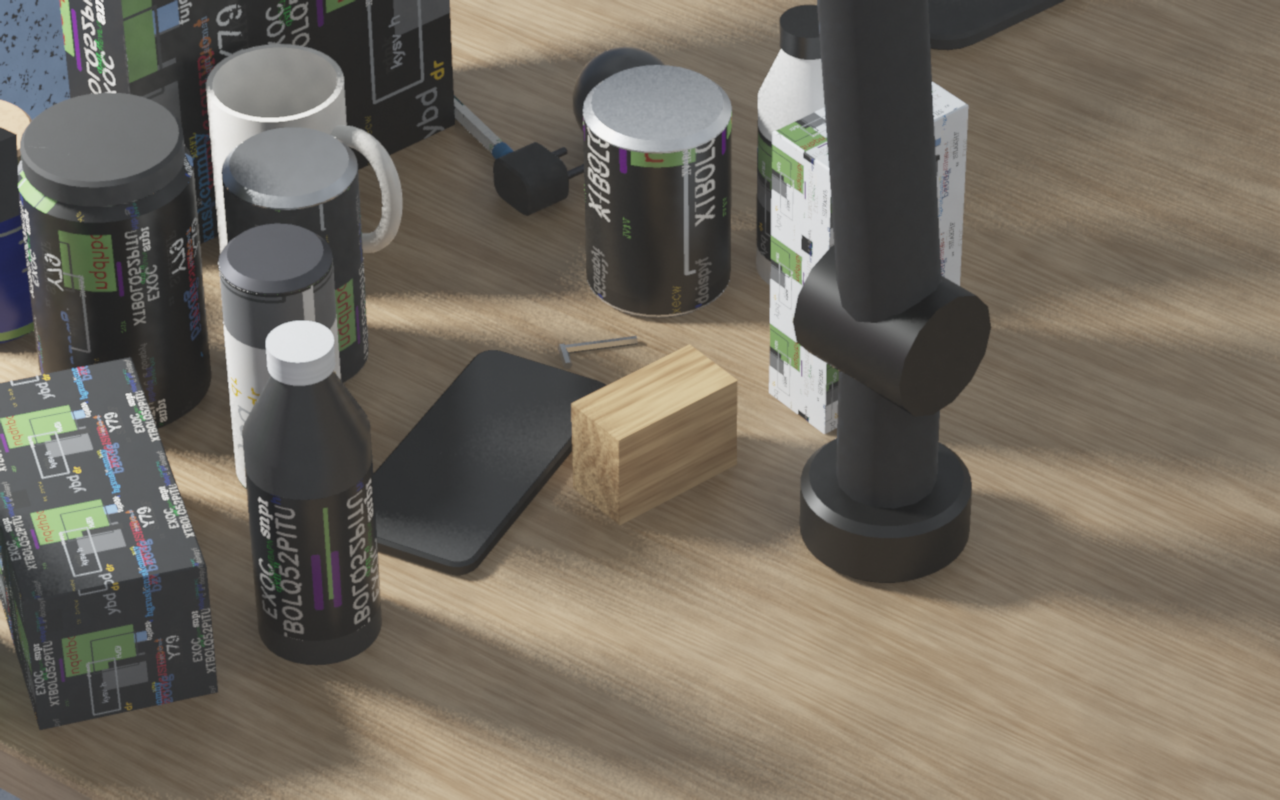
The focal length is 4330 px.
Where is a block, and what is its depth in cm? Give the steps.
Pixel: (654, 434)
Edge pixels: (573, 475), (736, 393)
Apparent size = sqrt((736 - 573)^2 + (475 - 393)^2) = 182 px
Real size ≈ 8.8 cm
Distance = focal length * real size / apparent size = 4330 * 8.8 / 182 = 209.4 cm
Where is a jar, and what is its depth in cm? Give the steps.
Pixel: (116, 245)
Edge pixels: (27, 269), (200, 254)
Apparent size = sqrt((200 - 27)^2 + (269 - 254)^2) = 174 px
Real size ≈ 8.3 cm
Distance = focal length * real size / apparent size = 4330 * 8.3 / 174 = 206.5 cm
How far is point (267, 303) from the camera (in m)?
2.004
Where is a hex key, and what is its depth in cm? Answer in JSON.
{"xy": [593, 346], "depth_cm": 217.4}
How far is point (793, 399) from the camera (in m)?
2.131
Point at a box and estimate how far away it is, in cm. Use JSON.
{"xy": [97, 550], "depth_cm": 193.9}
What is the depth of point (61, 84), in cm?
273.8
